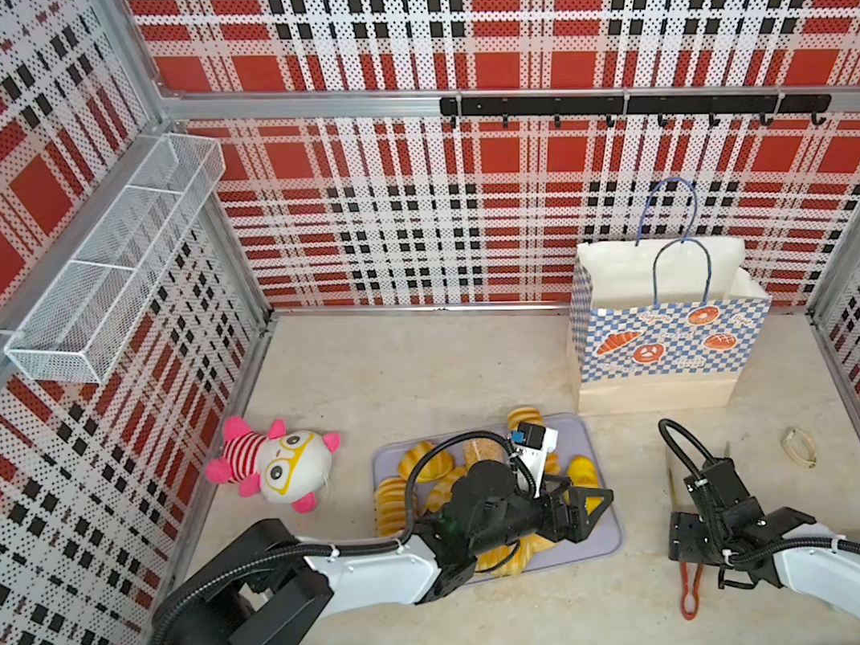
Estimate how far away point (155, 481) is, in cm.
91.9
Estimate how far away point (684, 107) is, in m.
0.93
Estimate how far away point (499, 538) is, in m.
0.71
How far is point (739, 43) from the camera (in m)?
0.86
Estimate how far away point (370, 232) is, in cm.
113.4
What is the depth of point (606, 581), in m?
0.87
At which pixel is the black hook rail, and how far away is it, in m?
(556, 107), 0.891 m
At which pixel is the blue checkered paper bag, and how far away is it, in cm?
(664, 316), 88.8 cm
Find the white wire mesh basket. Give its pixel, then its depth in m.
(76, 331), 0.692 m
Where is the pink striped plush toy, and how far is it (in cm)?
(280, 463), 91.7 cm
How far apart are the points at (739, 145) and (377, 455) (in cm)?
81.2
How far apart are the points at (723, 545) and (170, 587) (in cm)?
82.0
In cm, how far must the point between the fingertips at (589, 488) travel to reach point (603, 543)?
13.7
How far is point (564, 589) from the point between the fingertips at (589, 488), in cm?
16.9
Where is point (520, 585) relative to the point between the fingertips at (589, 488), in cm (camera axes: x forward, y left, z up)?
5.0, 9.6, -15.4
